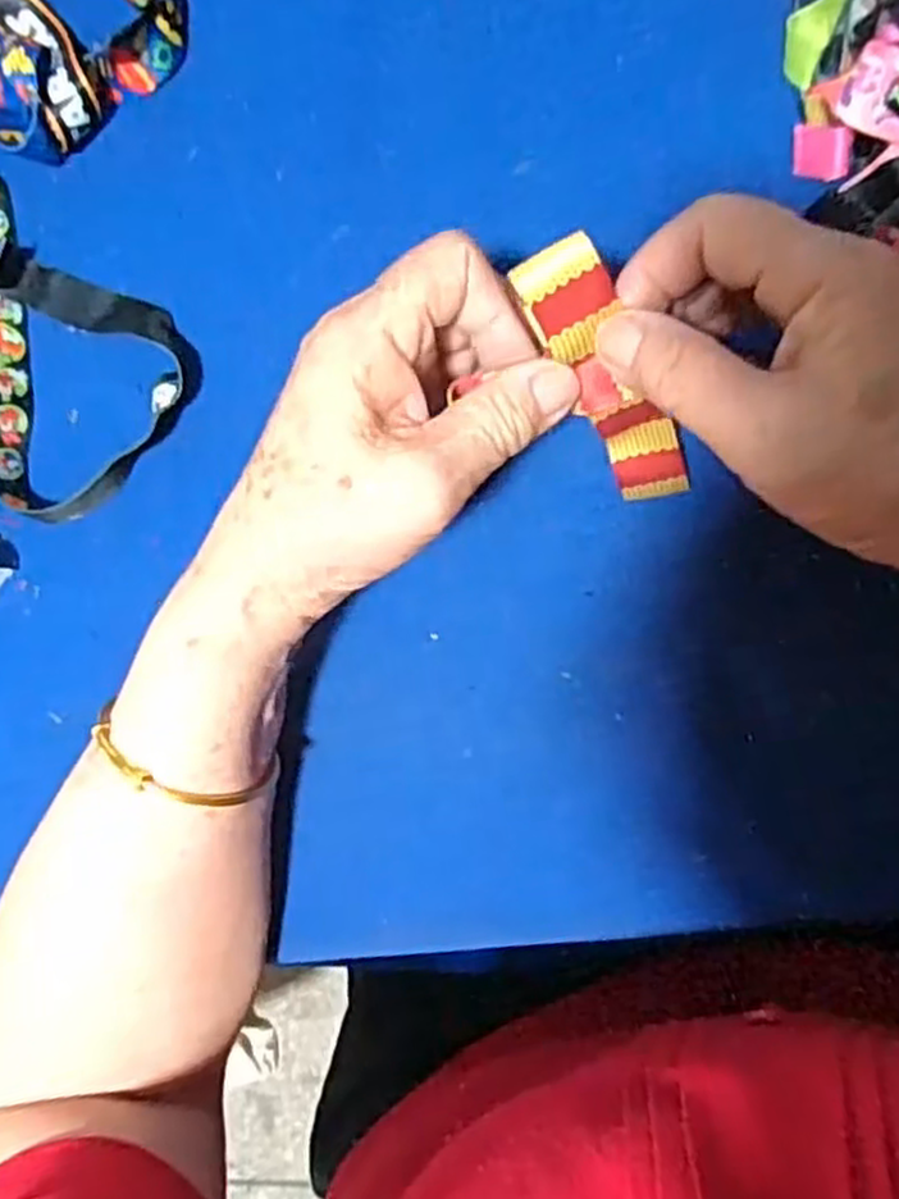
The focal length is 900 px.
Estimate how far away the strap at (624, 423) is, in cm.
30.4
